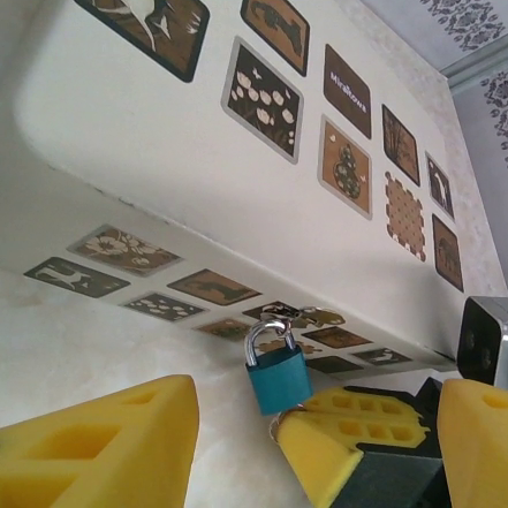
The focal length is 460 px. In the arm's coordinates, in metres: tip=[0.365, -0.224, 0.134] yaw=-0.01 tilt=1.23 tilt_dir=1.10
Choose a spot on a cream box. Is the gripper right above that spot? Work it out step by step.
Cream box: pixel (151, 128)
Where the gripper would land: (201, 419)
Offset right in the picture ~ -0.034 m
Offset up in the picture ~ 0.071 m
Picture right, in the arm's axes = (cos(yaw), sin(yaw)) = (cos(-0.01), sin(-0.01)) = (1.000, -0.010)
Picture up, in the arm's axes = (-sin(yaw), cos(yaw)) = (0.010, 1.000)
Move = offset right * picture right + offset up * picture up = -0.034 * (1.000, -0.010) + 0.071 * (0.010, 1.000) = (-0.033, 0.071) m
Target = tip + move = (0.365, -0.224) + (-0.033, 0.071) = (0.332, -0.153) m
Length of the move = sqrt((-0.033)**2 + 0.071**2) = 0.078 m
Lined up (within 0.02 m)? 0.078 >= 0.02, so no
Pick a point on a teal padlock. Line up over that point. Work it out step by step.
Teal padlock: pixel (278, 378)
Where the gripper would land: (201, 419)
Offset right in the picture ~ 0.063 m
Offset up in the picture ~ 0.028 m
Picture right, in the arm's axes = (cos(yaw), sin(yaw)) = (cos(-0.01), sin(-0.01)) = (1.000, -0.010)
Picture up, in the arm's axes = (-sin(yaw), cos(yaw)) = (0.010, 1.000)
Move = offset right * picture right + offset up * picture up = 0.063 * (1.000, -0.010) + 0.028 * (0.010, 1.000) = (0.063, 0.027) m
Target = tip + move = (0.365, -0.224) + (0.063, 0.027) = (0.428, -0.197) m
Length of the move = sqrt(0.063**2 + 0.027**2) = 0.069 m
Lined up before moving (within 0.02 m)? 0.069 >= 0.02, so no
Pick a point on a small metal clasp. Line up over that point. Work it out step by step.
Small metal clasp: pixel (289, 316)
Where the gripper would land: (201, 419)
Offset right in the picture ~ 0.054 m
Offset up in the picture ~ 0.049 m
Picture right, in the arm's axes = (cos(yaw), sin(yaw)) = (cos(-0.01), sin(-0.01)) = (1.000, -0.010)
Picture up, in the arm's axes = (-sin(yaw), cos(yaw)) = (0.010, 1.000)
Move = offset right * picture right + offset up * picture up = 0.054 * (1.000, -0.010) + 0.049 * (0.010, 1.000) = (0.054, 0.048) m
Target = tip + move = (0.365, -0.224) + (0.054, 0.048) = (0.419, -0.176) m
Length of the move = sqrt(0.054**2 + 0.048**2) = 0.072 m
Lined up before moving (within 0.02 m)? 0.072 >= 0.02, so no
